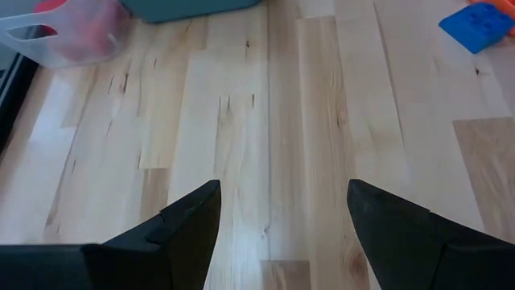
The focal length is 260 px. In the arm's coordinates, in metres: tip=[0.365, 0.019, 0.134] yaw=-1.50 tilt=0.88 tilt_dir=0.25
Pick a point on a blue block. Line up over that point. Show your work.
Blue block: at (478, 25)
Going straight down, the gripper lands at: (304, 242)
Offset right in the image ≈ 0.180 m
Offset up in the image ≈ 0.181 m
Image right, in the arm's axes = (cos(yaw), sin(yaw)) = (cos(-1.50), sin(-1.50)) = (0.071, -0.997)
Image up, in the arm's axes = (-sin(yaw), cos(yaw)) = (0.997, 0.071)
Move = offset right × image right + offset up × image up = 0.180 × (0.071, -0.997) + 0.181 × (0.997, 0.071) = (0.193, -0.167) m
New position = tip + move = (0.365, 0.019) + (0.193, -0.167) = (0.558, -0.148) m
Length of the move = √(0.193² + (-0.167)²) = 0.255 m
Already lined up (within 0.02 m)? 0.255 ≥ 0.02, so no
